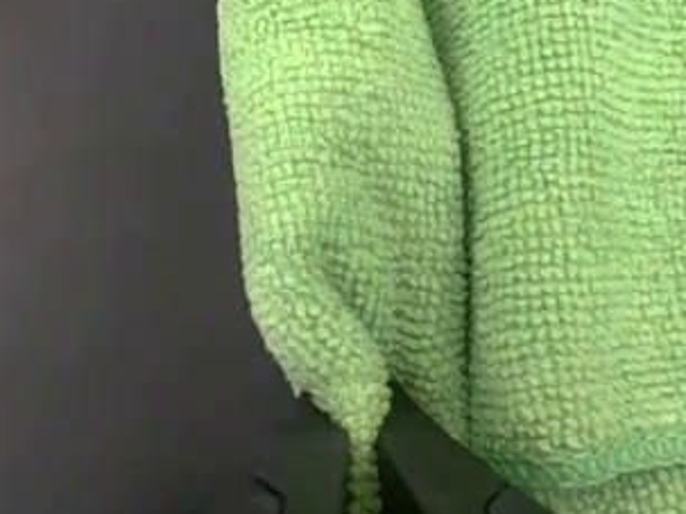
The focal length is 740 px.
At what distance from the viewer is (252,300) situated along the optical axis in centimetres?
9.8

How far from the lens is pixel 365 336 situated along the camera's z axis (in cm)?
9.5

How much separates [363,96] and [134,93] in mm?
48

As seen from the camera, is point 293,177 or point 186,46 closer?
point 293,177

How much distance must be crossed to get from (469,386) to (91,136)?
7.7cm

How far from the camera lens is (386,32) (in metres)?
0.108

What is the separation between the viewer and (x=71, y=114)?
12.9 cm

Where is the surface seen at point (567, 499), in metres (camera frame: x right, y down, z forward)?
(0.030, 0.033, 0.100)

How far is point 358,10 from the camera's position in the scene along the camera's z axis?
10.8 centimetres

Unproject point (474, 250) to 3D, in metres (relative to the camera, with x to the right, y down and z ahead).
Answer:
(0.019, -0.001, 0.108)

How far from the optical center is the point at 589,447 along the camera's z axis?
0.098m

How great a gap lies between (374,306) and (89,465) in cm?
5.3

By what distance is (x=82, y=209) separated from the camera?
0.406 feet

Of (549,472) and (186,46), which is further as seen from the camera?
(186,46)

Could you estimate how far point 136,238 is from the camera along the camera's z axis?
0.397 feet

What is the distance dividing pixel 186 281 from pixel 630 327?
67 mm

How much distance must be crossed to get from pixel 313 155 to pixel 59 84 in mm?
60

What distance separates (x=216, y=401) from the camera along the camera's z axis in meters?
0.113

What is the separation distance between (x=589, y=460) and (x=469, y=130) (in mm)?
50

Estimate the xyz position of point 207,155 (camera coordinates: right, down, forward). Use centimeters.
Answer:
(-2.3, -1.7, 12.4)
